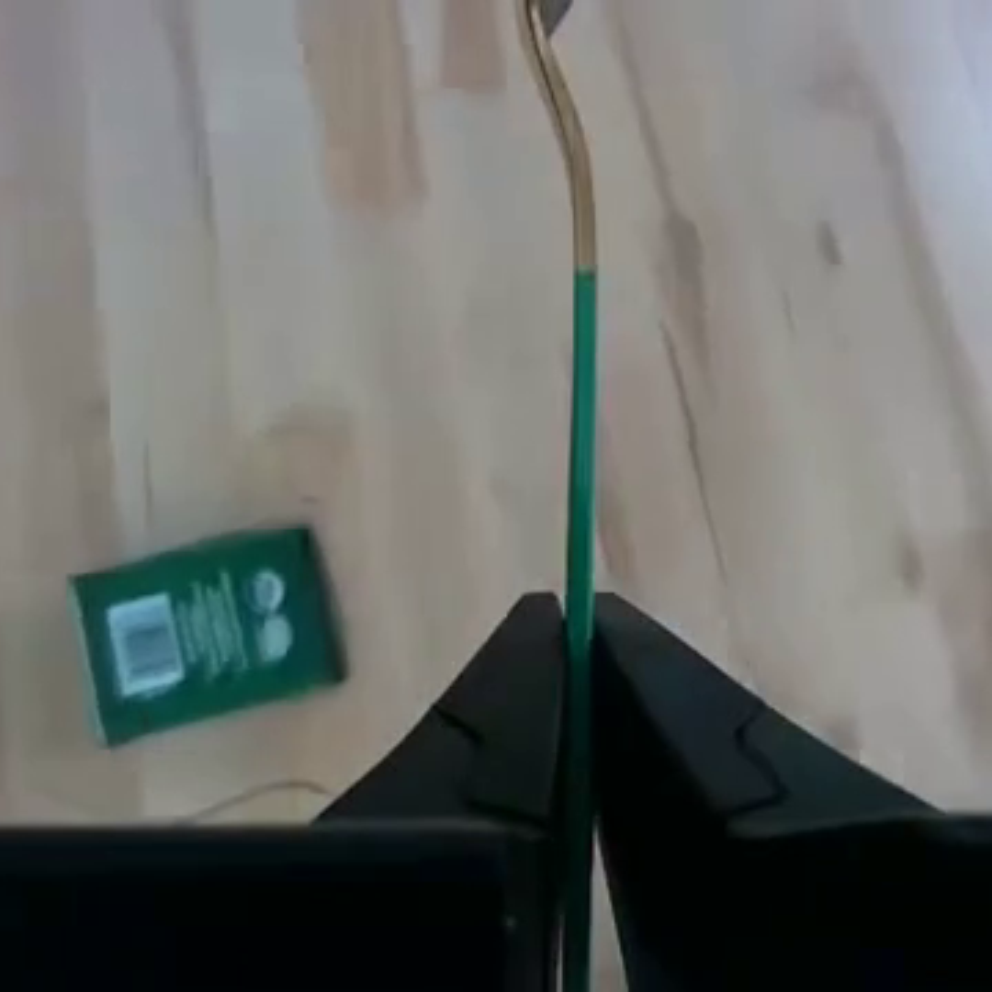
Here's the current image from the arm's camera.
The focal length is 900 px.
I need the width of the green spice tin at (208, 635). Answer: 7.9 centimetres.
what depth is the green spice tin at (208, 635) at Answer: 29.5 centimetres.
